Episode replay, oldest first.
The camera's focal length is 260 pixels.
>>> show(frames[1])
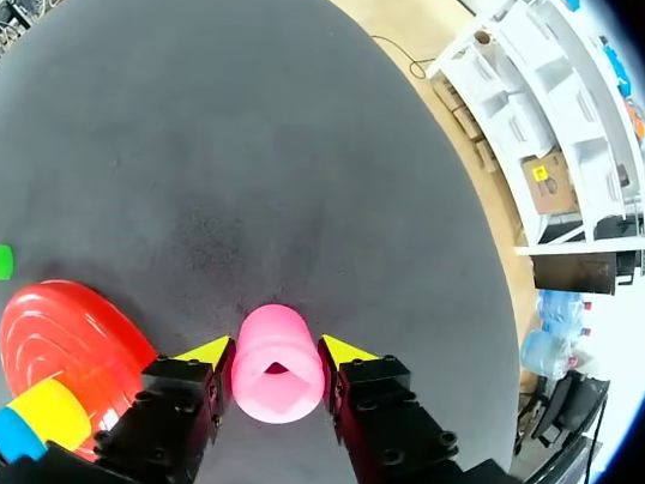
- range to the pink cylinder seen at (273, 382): 0.08m
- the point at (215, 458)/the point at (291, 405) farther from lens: the point at (215, 458)
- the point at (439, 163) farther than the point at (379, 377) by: 0.09m
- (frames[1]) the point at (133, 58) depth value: 0.11m
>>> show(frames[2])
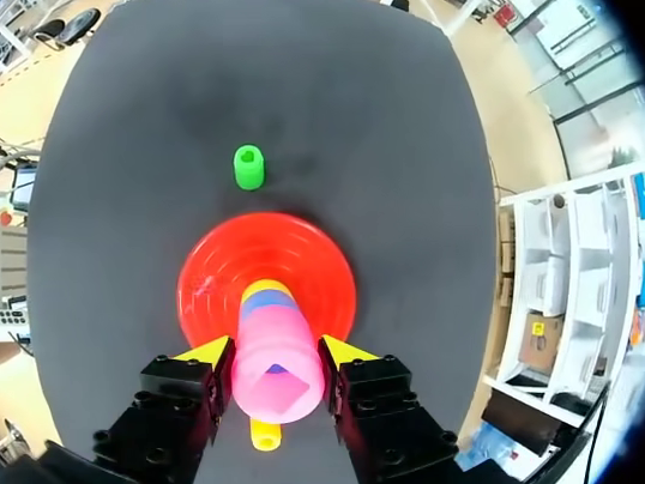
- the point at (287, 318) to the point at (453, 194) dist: 0.28m
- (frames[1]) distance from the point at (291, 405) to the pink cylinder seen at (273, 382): 0.01m
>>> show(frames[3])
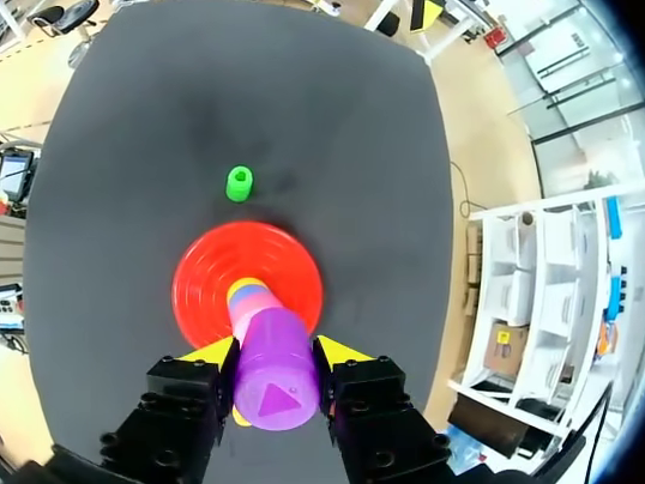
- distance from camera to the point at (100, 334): 0.21m
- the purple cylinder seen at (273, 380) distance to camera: 0.08m
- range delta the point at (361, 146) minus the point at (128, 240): 0.11m
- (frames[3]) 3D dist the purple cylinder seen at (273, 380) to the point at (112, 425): 0.38m
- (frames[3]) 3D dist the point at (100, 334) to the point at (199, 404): 0.29m
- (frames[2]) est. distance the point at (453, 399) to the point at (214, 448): 0.34m
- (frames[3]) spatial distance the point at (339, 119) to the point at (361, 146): 0.05m
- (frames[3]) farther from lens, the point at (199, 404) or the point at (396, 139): the point at (396, 139)
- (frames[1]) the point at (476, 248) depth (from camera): 0.17m
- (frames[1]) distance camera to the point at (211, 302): 0.12m
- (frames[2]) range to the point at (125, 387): 0.19m
